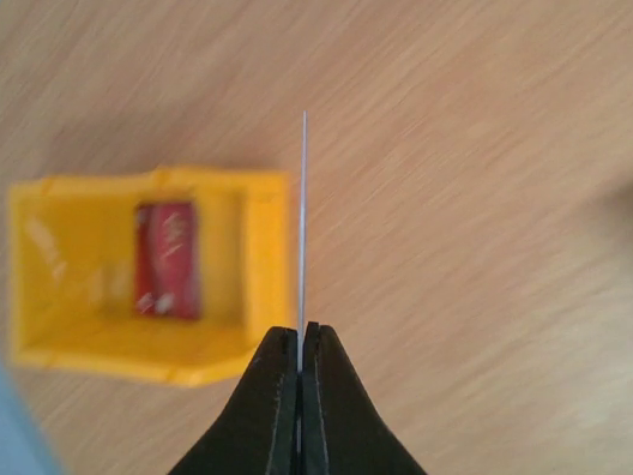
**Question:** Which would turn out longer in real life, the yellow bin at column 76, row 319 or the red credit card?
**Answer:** The yellow bin.

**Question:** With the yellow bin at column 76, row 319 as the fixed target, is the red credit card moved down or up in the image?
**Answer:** Down.

